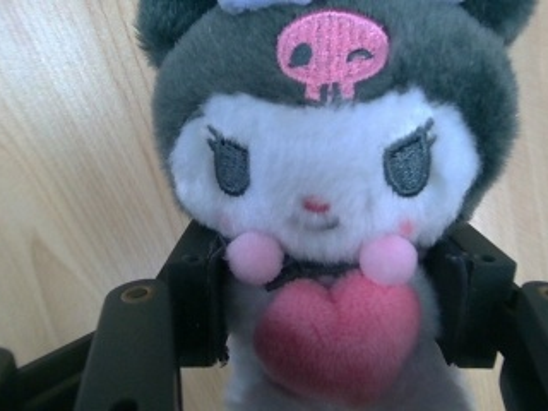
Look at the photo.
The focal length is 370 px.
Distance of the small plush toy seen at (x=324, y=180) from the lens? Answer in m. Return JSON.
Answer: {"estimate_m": 0.068}
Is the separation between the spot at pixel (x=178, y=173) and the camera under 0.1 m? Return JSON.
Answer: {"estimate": true}
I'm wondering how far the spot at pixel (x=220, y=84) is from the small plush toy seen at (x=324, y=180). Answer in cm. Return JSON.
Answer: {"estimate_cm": 2.6}
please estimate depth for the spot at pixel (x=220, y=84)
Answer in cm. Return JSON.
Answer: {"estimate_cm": 6.8}
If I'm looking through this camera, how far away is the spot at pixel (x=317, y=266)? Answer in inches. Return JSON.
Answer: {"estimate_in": 3.0}
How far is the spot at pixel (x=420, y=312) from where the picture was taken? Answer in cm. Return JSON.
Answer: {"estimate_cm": 7.7}
